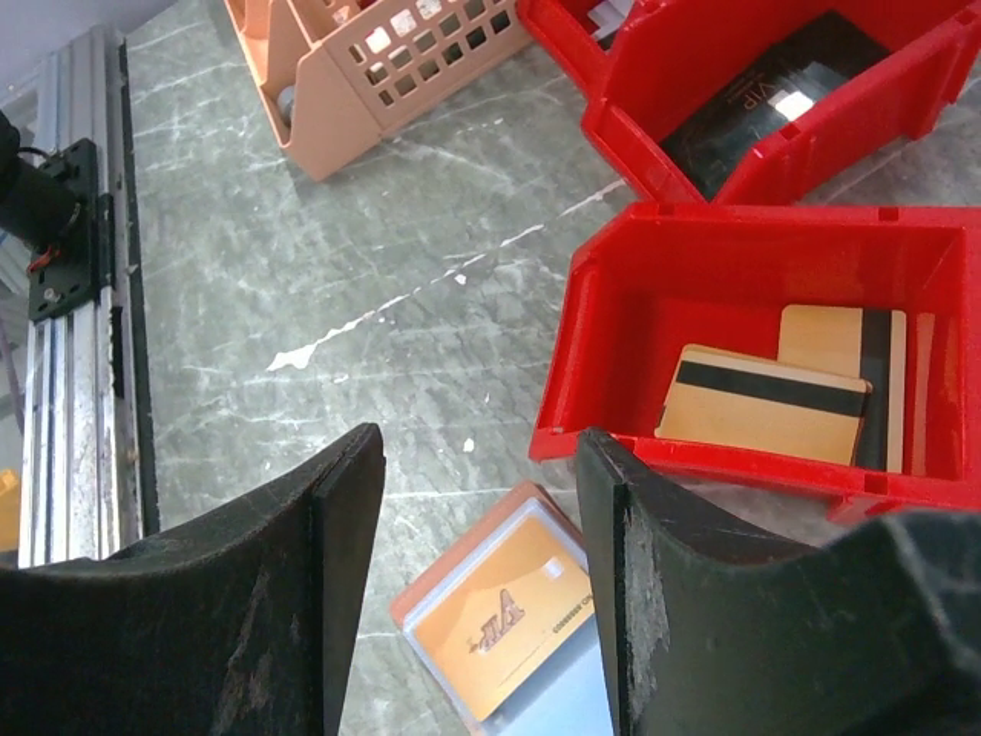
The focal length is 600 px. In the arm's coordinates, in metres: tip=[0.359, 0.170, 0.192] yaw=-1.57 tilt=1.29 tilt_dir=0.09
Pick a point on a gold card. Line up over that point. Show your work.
Gold card: at (518, 604)
Going straight down, the gripper lands at: (609, 527)
Offset right in the picture ≈ -0.045 m
Offset up in the picture ≈ -0.037 m
Picture right, in the arm's axes = (cos(yaw), sin(yaw)) = (cos(-1.57), sin(-1.57)) = (0.001, -1.000)
Picture up, in the arm's axes = (-sin(yaw), cos(yaw)) = (1.000, 0.001)
Move = offset right × picture right + offset up × picture up = -0.045 × (0.001, -1.000) + (-0.037) × (1.000, 0.001) = (-0.037, 0.045) m
Target = tip + move = (0.359, 0.170) + (-0.037, 0.045) = (0.322, 0.215) m
Length of the move = √((-0.037)² + 0.045²) = 0.058 m
Lined up before the move (within 0.02 m)? 0.058 ≥ 0.02, so no
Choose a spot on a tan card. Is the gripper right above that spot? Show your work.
Tan card: at (733, 399)
Going straight down, the gripper lands at: (609, 527)
Offset right in the picture ≈ 0.068 m
Offset up in the picture ≈ 0.057 m
Picture right, in the arm's axes = (cos(yaw), sin(yaw)) = (cos(-1.57), sin(-1.57)) = (0.001, -1.000)
Picture up, in the arm's axes = (-sin(yaw), cos(yaw)) = (1.000, 0.001)
Move = offset right × picture right + offset up × picture up = 0.068 × (0.001, -1.000) + 0.057 × (1.000, 0.001) = (0.057, -0.068) m
Target = tip + move = (0.359, 0.170) + (0.057, -0.068) = (0.416, 0.102) m
Length of the move = √(0.057² + (-0.068)²) = 0.089 m
Lined up (within 0.02 m)? 0.089 ≥ 0.02, so no
